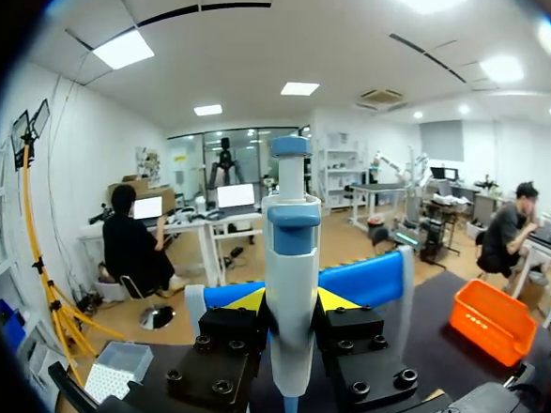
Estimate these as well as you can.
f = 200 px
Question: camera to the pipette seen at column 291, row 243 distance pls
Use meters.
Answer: roughly 0.081 meters

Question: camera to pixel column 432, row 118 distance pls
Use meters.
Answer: roughly 3.749 meters

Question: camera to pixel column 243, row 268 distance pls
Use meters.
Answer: roughly 2.292 meters

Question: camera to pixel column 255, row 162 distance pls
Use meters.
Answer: roughly 5.720 meters

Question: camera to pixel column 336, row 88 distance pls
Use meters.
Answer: roughly 3.173 meters

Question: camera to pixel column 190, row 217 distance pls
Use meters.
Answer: roughly 1.621 meters

